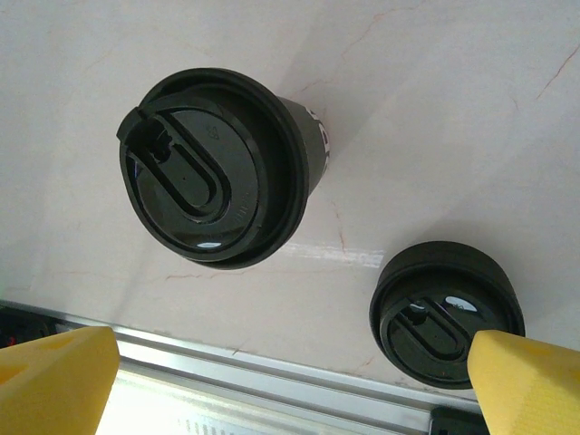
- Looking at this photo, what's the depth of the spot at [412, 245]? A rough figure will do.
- 25 centimeters
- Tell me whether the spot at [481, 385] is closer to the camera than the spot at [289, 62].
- yes
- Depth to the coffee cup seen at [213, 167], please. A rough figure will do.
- 14 centimeters
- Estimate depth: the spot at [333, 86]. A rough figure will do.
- 23 centimeters
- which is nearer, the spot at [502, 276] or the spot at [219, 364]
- the spot at [502, 276]
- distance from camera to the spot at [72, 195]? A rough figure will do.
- 34 centimeters
